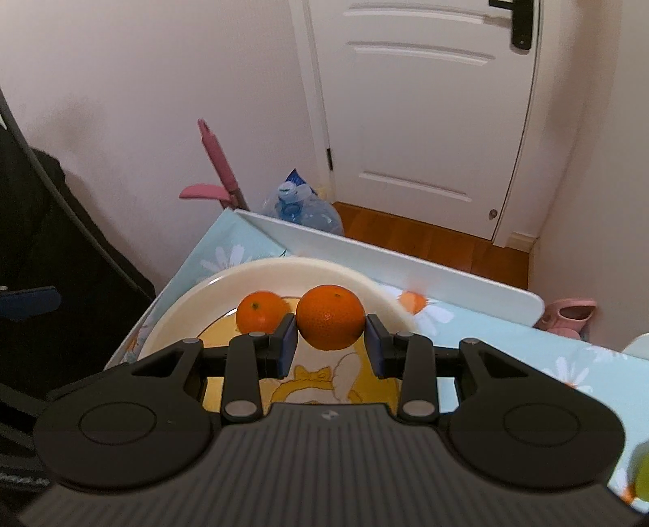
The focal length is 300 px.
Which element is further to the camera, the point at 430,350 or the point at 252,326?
the point at 252,326

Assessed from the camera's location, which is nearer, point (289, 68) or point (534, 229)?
point (289, 68)

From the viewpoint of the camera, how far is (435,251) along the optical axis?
1238 mm

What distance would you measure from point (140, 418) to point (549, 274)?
1128 millimetres

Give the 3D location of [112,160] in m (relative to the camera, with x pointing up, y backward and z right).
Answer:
(0.192, -0.512, -0.469)

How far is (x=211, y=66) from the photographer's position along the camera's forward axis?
665 millimetres

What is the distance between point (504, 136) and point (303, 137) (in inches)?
30.52

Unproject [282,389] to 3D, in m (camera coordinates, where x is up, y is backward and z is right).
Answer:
(-0.095, -0.188, -0.032)

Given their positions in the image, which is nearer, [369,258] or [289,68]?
[369,258]

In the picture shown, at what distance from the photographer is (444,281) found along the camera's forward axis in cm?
20.5

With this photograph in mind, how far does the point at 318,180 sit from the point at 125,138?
0.954 m

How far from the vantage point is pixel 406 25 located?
73.6 centimetres

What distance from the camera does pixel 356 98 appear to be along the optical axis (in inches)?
40.28

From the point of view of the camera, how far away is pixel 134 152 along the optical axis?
561 millimetres

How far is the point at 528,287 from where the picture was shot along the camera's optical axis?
3.399 feet

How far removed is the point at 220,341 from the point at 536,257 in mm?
1237

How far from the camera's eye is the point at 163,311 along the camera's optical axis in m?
0.204

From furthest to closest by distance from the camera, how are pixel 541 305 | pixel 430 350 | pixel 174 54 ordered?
pixel 174 54
pixel 541 305
pixel 430 350

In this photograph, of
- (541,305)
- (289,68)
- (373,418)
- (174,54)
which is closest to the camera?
(373,418)

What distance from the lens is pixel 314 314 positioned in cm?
13.2

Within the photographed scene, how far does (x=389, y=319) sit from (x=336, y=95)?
3.501 feet

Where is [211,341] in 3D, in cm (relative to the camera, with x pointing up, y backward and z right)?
(-7.1, -21.4, -9.1)

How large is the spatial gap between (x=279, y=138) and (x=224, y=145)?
0.903 feet
